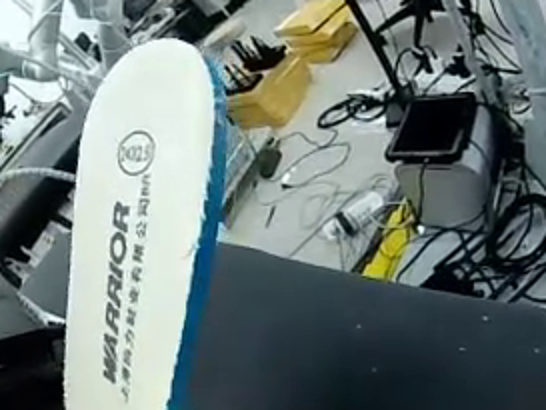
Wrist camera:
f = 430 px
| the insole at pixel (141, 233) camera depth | 99 millimetres |
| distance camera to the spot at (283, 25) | 2703 millimetres |
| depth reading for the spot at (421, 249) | 1103 millimetres |
